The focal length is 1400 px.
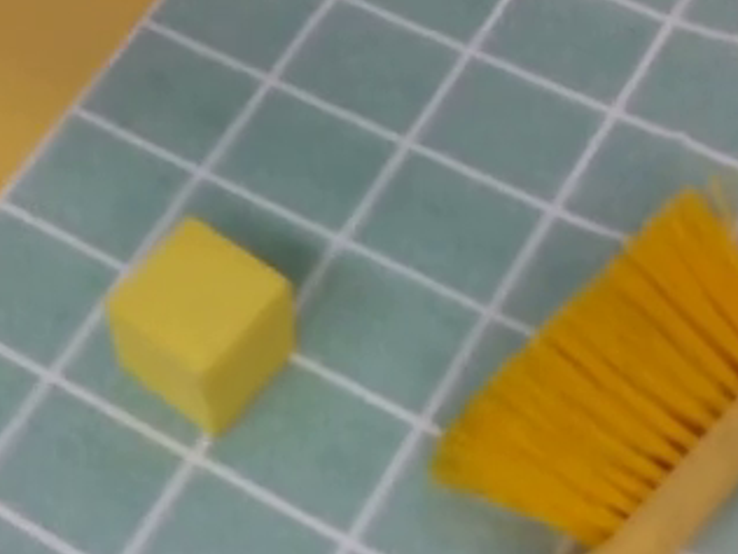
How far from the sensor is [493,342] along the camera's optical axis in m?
0.39

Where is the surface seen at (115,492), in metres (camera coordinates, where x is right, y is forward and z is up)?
(-0.066, 0.359, -0.056)

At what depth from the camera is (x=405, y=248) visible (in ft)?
1.31

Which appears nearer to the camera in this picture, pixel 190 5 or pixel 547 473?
pixel 547 473

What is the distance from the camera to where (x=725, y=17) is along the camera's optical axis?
0.44 m

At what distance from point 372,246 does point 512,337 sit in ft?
0.15

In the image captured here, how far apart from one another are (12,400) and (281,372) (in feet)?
0.24

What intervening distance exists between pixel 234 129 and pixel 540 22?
0.10m

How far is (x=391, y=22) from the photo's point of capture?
439mm

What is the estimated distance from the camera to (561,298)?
15.51 inches

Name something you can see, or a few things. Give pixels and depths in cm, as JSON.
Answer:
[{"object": "brush", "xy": [615, 414], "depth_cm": 36.2}]

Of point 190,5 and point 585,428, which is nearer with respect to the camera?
point 585,428

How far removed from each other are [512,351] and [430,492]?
47 millimetres

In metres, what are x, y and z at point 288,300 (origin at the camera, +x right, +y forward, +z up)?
(-0.020, 0.360, -0.006)

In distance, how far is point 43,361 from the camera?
1.239 feet

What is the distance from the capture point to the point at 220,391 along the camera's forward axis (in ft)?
1.17

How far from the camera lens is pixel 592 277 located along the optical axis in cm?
39.7

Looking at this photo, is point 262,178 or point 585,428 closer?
point 585,428
